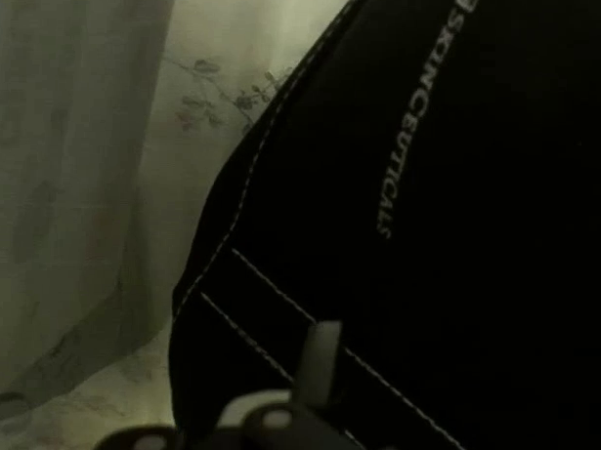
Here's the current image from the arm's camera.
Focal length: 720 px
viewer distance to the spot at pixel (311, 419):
115 millimeters.
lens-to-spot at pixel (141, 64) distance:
225 millimeters.
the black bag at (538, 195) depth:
179 millimeters.
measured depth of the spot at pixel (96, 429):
395 millimeters.
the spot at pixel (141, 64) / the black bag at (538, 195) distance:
124 millimeters.
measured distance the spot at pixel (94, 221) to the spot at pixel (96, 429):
201 millimeters.
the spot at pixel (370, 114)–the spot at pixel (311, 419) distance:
135 millimeters.
